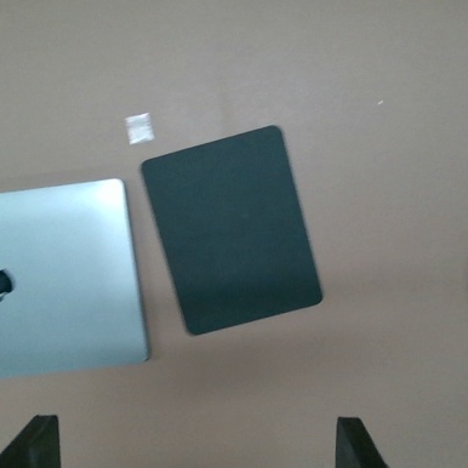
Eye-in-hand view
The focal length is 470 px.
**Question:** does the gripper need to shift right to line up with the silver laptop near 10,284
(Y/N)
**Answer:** N

